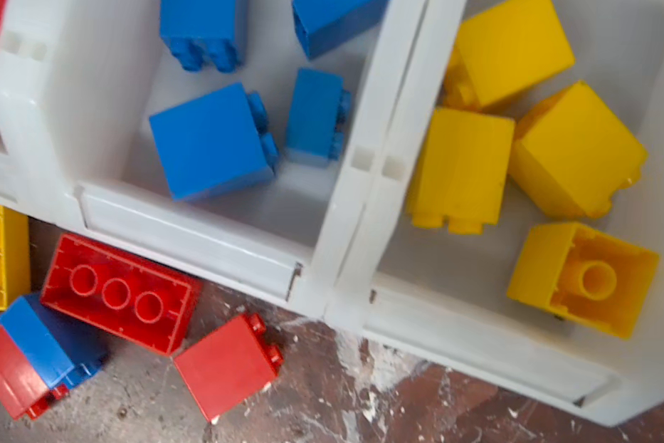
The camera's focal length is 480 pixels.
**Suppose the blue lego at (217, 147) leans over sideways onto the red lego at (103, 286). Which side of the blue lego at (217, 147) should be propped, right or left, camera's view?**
Left.

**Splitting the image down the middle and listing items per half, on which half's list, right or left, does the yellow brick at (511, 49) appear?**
Right.

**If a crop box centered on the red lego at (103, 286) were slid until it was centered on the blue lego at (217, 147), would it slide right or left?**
Right.

